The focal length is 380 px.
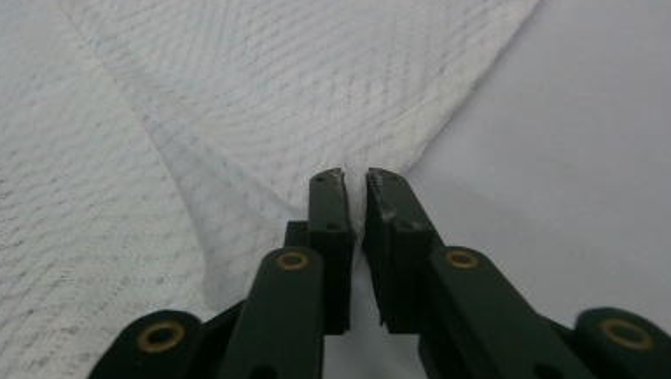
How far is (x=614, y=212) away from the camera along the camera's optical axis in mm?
104

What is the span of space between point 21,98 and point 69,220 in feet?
0.281

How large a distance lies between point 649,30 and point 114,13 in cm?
21.3

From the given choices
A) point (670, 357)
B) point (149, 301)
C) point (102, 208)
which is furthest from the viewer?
point (102, 208)

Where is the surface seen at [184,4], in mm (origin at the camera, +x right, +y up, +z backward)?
(-67, 83, -168)

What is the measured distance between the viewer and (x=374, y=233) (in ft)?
0.278

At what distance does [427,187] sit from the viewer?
0.117 m

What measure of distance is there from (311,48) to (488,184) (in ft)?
0.268

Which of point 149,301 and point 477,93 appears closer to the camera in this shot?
point 149,301

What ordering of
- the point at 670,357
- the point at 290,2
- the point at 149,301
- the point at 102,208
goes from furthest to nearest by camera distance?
the point at 290,2
the point at 102,208
the point at 149,301
the point at 670,357

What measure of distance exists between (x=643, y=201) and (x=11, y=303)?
0.593 ft

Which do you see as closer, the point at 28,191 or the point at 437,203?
the point at 437,203

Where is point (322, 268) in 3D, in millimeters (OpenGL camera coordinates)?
(-2, -14, -67)

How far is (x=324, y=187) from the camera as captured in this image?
8.9 centimetres

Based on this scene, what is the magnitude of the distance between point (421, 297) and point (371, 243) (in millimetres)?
19

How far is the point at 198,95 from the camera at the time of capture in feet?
0.480

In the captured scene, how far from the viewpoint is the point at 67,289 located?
0.347ft

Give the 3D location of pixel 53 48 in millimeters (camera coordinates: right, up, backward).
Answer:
(-131, 66, -174)

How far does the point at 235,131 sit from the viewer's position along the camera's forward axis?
0.123 m

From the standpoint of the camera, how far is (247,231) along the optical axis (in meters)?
0.102

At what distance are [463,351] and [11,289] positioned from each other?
0.129 metres

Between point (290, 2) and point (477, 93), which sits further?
point (290, 2)

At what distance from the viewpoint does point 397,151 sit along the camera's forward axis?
0.106m
